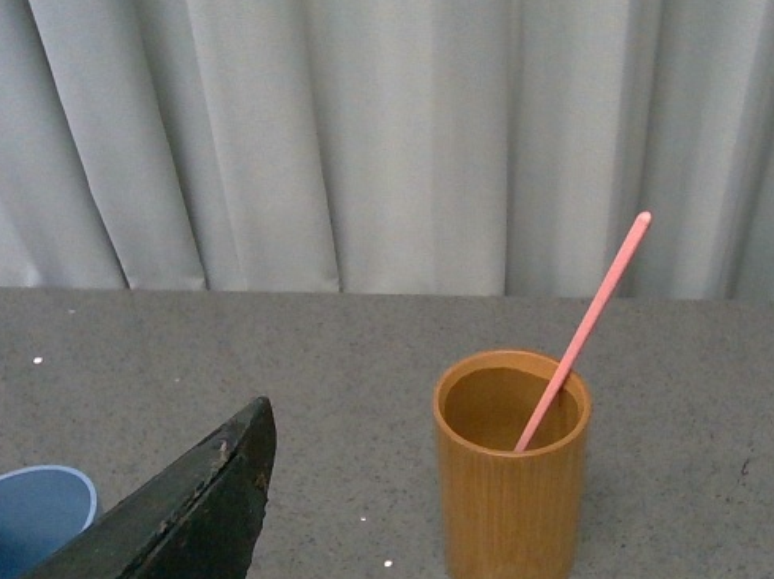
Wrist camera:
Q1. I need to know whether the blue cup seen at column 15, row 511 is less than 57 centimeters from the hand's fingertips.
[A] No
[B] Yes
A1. B

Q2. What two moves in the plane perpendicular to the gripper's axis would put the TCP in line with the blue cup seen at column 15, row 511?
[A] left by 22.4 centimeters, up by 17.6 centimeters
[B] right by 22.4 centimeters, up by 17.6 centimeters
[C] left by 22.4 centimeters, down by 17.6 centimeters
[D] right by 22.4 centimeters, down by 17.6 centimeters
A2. C

